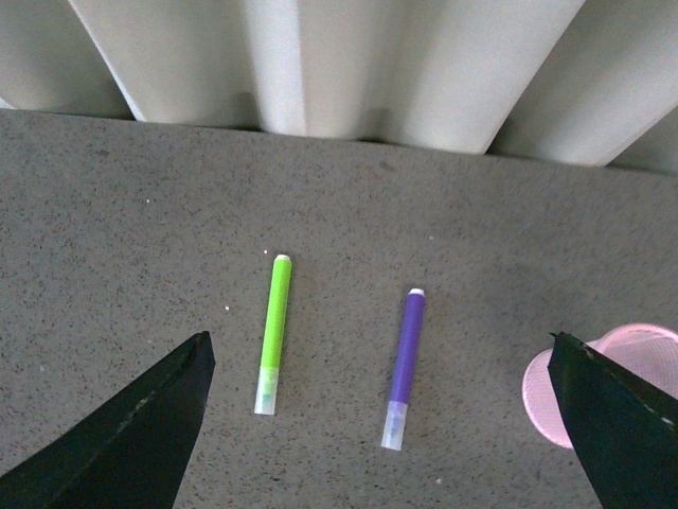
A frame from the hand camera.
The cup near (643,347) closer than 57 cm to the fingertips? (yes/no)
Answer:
Yes.
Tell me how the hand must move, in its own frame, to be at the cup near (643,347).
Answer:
18.5 cm right, 11.1 cm down and 12.5 cm forward.
